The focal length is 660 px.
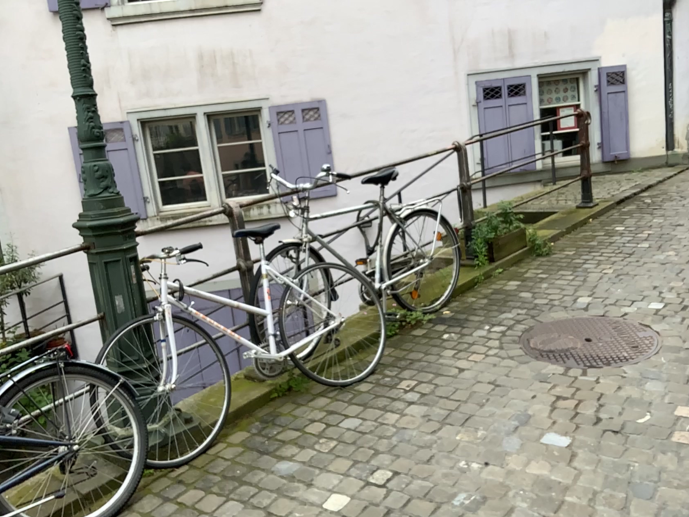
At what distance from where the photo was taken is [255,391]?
3448 millimetres

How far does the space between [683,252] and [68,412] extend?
413cm

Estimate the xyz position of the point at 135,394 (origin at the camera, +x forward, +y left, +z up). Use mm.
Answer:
(2777, 873, -568)

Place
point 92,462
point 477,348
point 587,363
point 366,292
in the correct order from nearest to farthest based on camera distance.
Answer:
point 92,462
point 587,363
point 477,348
point 366,292

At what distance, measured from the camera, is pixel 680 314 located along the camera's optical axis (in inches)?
144

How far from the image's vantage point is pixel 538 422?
2.79m

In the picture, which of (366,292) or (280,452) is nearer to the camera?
(280,452)

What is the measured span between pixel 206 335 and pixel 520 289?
2303mm

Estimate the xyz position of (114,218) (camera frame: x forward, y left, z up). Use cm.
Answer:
(289, 100, 17)

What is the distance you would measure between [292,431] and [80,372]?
966 mm

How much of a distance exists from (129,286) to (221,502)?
39.2 inches

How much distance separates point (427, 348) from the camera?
3.77 metres

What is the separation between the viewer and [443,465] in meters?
2.59

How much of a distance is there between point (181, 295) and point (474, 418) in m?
1.43

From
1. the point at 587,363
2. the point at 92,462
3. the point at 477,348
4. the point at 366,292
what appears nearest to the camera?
the point at 92,462

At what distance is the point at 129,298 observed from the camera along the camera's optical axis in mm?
2893

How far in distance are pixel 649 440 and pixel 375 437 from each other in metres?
1.10

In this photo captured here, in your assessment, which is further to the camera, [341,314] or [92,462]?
[341,314]

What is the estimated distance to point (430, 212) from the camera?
13.7 feet

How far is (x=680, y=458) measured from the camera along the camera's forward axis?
240 centimetres

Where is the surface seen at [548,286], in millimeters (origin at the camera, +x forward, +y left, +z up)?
(4464, -1380, -191)

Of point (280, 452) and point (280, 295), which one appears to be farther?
point (280, 295)

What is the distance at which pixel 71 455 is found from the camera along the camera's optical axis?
2512mm
